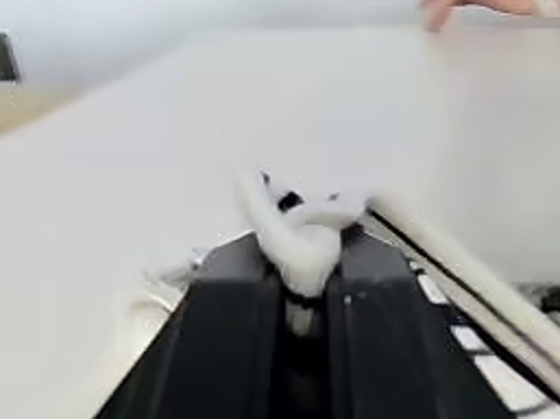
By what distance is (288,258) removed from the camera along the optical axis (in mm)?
82

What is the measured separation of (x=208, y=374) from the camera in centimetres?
6.5

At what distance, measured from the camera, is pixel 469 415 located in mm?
60

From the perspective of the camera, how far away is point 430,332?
0.223ft

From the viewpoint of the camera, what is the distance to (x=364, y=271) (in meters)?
0.08
